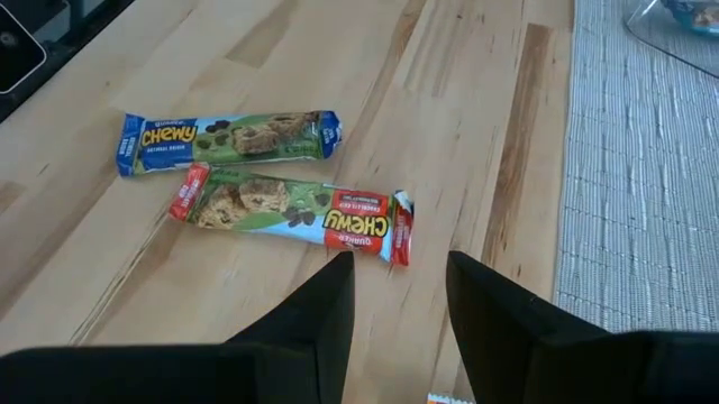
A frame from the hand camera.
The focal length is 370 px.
depth to the blue-ended bar located at (225, 137) - 0.219 m
depth to the spot at (375, 274) - 0.198 m
depth to the red-ended bar located at (293, 210) - 0.195 m
depth to the spot at (381, 266) - 0.201 m
depth to the spot at (557, 81) - 0.276 m
depth to the spot at (422, 21) - 0.303 m
more remote of the spot at (629, 176) and the spot at (503, 315) - the spot at (629, 176)
